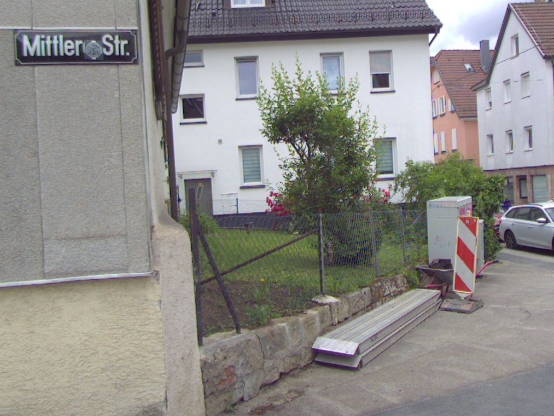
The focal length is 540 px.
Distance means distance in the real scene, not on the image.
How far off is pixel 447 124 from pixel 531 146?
1378cm

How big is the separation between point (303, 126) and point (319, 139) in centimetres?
28

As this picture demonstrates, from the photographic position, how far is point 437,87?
157 feet

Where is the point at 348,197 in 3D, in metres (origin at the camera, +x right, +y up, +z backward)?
(1.05, 0.15, -7.92)

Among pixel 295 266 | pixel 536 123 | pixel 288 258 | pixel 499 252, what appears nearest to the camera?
pixel 295 266

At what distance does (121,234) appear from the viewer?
2.82 metres

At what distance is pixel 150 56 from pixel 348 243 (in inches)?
175

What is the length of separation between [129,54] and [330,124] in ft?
16.1

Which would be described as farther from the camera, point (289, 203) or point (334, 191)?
point (289, 203)

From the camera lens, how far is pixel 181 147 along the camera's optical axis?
18642 mm

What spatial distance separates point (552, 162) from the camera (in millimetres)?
31768

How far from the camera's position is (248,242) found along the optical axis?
1022 cm

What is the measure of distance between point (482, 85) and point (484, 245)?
2886cm

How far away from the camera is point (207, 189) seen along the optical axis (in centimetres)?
1897

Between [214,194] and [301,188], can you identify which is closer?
[301,188]

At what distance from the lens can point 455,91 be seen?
44.6 metres

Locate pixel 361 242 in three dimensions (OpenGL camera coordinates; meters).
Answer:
(1.24, -0.48, -7.95)

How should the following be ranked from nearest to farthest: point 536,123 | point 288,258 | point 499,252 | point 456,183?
point 288,258 < point 456,183 < point 499,252 < point 536,123

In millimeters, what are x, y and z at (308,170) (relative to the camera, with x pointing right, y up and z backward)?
(464, 537, -7987)

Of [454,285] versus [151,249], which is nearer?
[151,249]

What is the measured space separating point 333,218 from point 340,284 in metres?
1.94

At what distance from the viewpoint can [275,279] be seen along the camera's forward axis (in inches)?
249

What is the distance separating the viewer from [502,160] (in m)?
36.7
